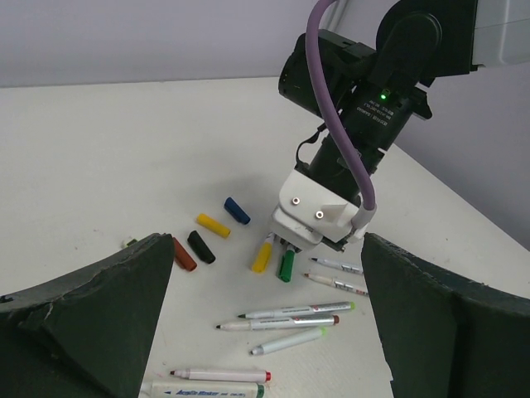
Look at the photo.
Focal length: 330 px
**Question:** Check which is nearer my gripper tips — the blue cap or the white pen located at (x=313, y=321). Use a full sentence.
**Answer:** The hand is nearer to either the blue cap or the white pen located at (x=313, y=321), and that one is the white pen.

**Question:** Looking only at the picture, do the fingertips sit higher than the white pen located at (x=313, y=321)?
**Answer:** Yes.

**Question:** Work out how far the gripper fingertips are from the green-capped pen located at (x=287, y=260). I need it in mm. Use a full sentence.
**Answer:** The green-capped pen located at (x=287, y=260) lies roughly 235 millimeters from the fingertips.

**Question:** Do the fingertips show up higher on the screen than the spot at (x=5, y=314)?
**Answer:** Yes.

